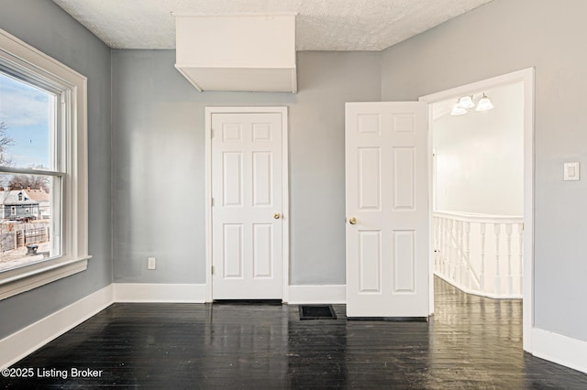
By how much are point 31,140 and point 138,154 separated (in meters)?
1.00

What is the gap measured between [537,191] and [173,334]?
305cm

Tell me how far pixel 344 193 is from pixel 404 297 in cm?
119

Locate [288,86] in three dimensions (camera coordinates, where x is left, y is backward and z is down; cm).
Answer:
(5, -309, -110)

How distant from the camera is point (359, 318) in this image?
112 inches

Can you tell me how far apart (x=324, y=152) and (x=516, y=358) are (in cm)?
235

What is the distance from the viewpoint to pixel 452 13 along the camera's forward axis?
263 centimetres

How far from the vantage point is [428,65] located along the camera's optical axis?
291cm

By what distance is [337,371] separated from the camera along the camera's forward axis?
2.03 meters

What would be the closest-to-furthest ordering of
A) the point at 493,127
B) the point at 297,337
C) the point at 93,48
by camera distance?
the point at 297,337, the point at 93,48, the point at 493,127

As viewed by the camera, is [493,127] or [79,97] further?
[493,127]

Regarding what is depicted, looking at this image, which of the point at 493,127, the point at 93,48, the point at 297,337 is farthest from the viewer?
the point at 493,127

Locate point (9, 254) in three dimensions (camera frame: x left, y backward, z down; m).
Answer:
(2.03, -2.19, 0.43)

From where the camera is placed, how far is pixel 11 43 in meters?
2.05

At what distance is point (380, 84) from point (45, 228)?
3409 millimetres

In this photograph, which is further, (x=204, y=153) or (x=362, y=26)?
(x=204, y=153)

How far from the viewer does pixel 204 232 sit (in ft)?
10.8

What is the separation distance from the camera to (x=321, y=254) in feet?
10.9

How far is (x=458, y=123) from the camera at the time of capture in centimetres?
529

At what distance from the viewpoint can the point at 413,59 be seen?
3037 mm

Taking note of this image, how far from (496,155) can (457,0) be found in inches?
121

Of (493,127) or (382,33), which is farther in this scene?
(493,127)

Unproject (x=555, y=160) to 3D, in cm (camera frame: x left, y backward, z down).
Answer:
(-186, -217, -24)
